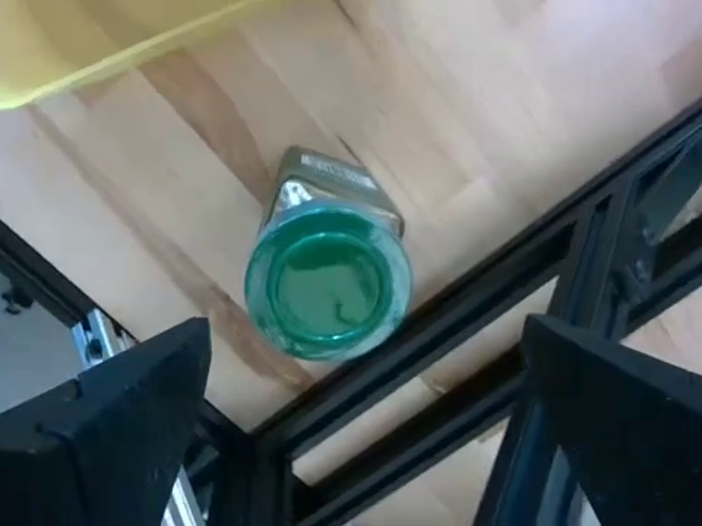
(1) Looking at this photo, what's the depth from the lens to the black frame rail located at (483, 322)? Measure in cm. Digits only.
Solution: 24.0
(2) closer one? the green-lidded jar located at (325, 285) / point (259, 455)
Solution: green-lidded jar located at (325, 285)
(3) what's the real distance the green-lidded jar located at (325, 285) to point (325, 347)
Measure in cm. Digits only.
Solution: 1.8
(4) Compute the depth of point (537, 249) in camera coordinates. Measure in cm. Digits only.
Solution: 23.1
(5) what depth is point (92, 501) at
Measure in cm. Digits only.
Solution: 6.1
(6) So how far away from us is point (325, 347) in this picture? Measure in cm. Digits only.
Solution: 13.5
